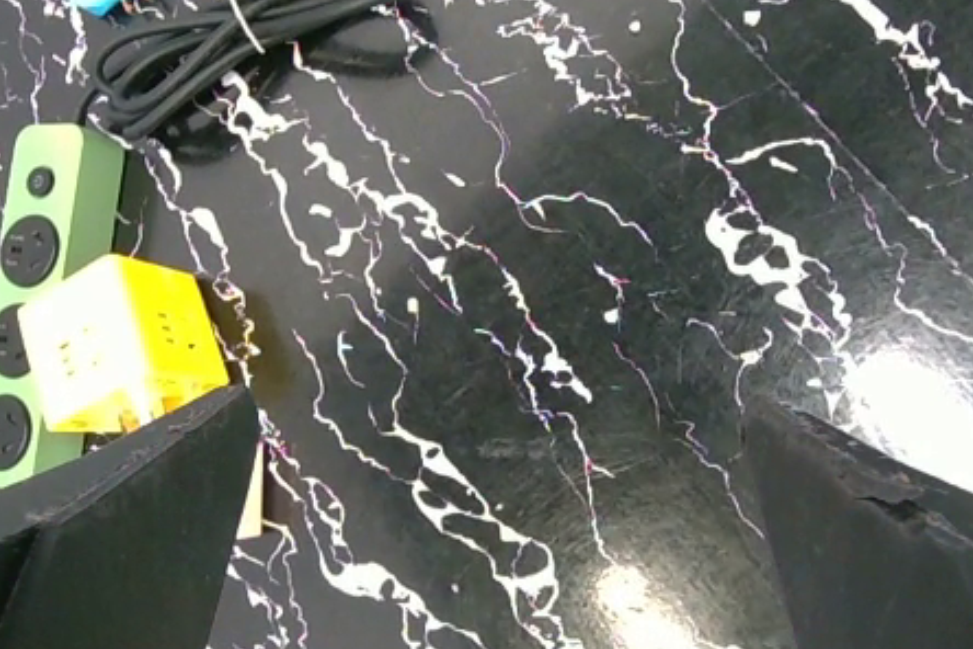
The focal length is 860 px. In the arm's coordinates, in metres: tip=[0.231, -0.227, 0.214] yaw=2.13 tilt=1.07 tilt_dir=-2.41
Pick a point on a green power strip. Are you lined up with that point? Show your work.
Green power strip: at (66, 167)
Going straight down, the gripper lands at: (661, 445)
Gap right in the picture ≈ -0.286 m
Gap up in the picture ≈ 0.134 m
Picture right, in the arm's axes = (cos(yaw), sin(yaw)) = (cos(2.13), sin(2.13)) = (-0.531, 0.848)
Picture up, in the arm's axes = (-sin(yaw), cos(yaw)) = (-0.848, -0.531)
Move = gap right × picture right + gap up × picture up = -0.286 × (-0.531, 0.848) + 0.134 × (-0.848, -0.531) = (0.038, -0.314) m
Goal = tip + move = (0.231, -0.227) + (0.038, -0.314) = (0.269, -0.541) m
Distance to move = √(0.038² + (-0.314)²) = 0.316 m
Lined up (within 0.02 m)? 0.316 ≥ 0.02, so no
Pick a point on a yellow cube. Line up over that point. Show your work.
Yellow cube: at (121, 338)
Going straight down, the gripper lands at: (661, 445)
Gap right in the picture ≈ -0.217 m
Gap up in the picture ≈ 0.042 m
Picture right, in the arm's axes = (cos(yaw), sin(yaw)) = (cos(2.13), sin(2.13)) = (-0.531, 0.848)
Picture up, in the arm's axes = (-sin(yaw), cos(yaw)) = (-0.848, -0.531)
Move = gap right × picture right + gap up × picture up = -0.217 × (-0.531, 0.848) + 0.042 × (-0.848, -0.531) = (0.080, -0.206) m
Goal = tip + move = (0.231, -0.227) + (0.080, -0.206) = (0.311, -0.433) m
Distance to move = √(0.080² + (-0.206)²) = 0.221 m
Lined up to begin with (within 0.02 m)? 0.221 ≥ 0.02, so no
